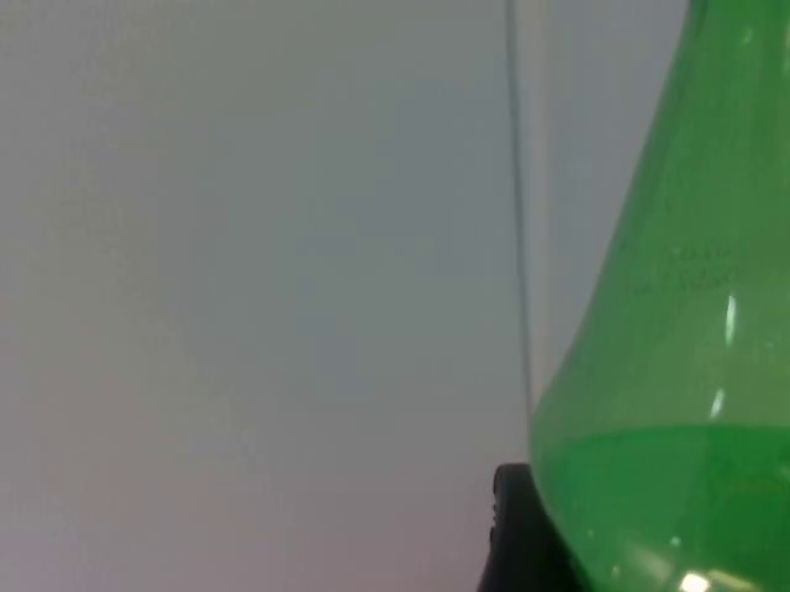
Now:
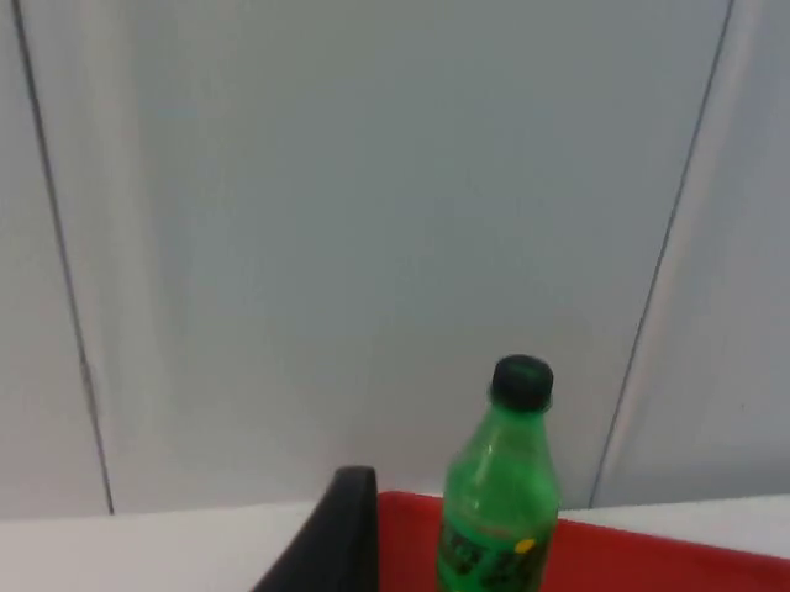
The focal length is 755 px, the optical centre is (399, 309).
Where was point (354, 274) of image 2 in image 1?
[225, 544]
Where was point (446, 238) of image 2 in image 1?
[317, 463]
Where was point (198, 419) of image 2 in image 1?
out of view
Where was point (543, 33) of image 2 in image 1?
[349, 226]
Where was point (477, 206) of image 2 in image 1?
[339, 418]
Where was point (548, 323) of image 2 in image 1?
[456, 495]
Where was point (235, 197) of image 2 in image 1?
[44, 531]
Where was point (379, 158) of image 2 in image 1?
[209, 417]
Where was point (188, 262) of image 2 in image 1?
out of view
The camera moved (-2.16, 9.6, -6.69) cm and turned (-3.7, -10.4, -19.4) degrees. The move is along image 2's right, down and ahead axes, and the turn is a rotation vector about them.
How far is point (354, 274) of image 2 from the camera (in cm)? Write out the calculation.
In image 1: (225, 544)
Lens distortion: small
With the camera's turn undone = (225, 544) rotated by (3.7, 10.4, 19.4) degrees = (308, 441)
Disparity in y = 441 - 274 = 167 px
Pixels from centre = 441 - 309 = 132 px
Depth = (focal length * move down - pixels from centre * move ahead) / disparity = (755 * 9.6 - 132 * (-6.69)) / 167 = (7248 - (-883.08)) / 167 = 8131.08 / 167 = 48.7 cm
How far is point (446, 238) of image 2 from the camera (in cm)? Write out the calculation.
In image 1: (317, 463)
Lens distortion: small
With the camera's turn undone = (317, 463) rotated by (3.7, 10.4, 19.4) degrees = (414, 400)
Disparity in y = 400 - 238 = 162 px
Pixels from centre = 400 - 309 = 91 px
Depth = (focal length * move down - pixels from centre * move ahead) / disparity = (755 * 9.6 - 91 * (-6.69)) / 162 = (7248 - (-608.79)) / 162 = 7856.79 / 162 = 48.5 cm
